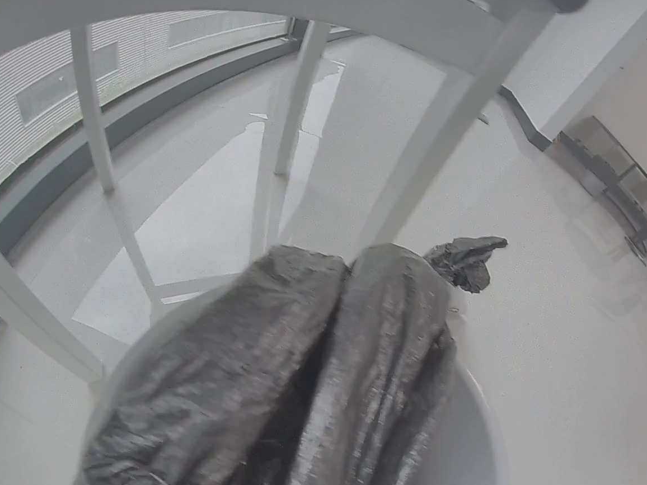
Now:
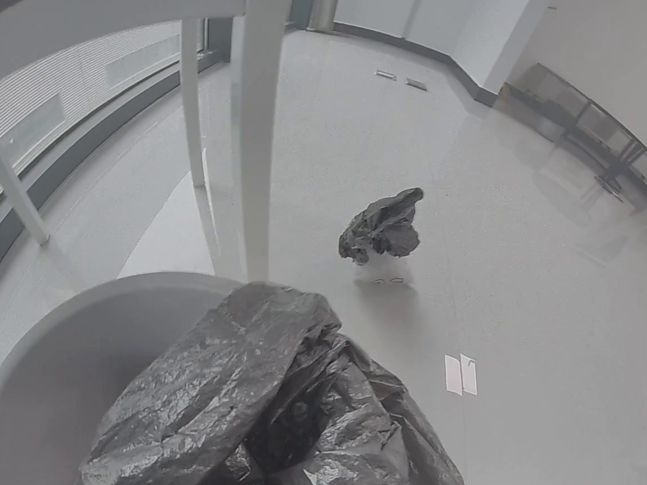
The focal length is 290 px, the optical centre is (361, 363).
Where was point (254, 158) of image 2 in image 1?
[409, 190]
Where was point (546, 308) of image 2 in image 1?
[566, 355]
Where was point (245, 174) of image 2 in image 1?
[395, 200]
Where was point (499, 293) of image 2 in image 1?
[530, 334]
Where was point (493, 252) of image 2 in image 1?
[529, 295]
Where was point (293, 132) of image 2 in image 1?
[364, 139]
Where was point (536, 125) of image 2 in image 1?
[576, 173]
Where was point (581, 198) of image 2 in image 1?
[607, 254]
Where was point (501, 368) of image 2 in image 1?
[524, 403]
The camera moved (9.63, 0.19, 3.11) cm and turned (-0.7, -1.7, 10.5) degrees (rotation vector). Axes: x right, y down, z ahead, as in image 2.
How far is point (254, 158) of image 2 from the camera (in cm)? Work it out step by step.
Match in image 1: (409, 190)
Lens distortion: too large to triangulate
Estimated depth ≈ 17.7 cm
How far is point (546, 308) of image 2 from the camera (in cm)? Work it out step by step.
Match in image 1: (566, 355)
Lens distortion: too large to triangulate
Estimated depth ≈ 57.2 cm
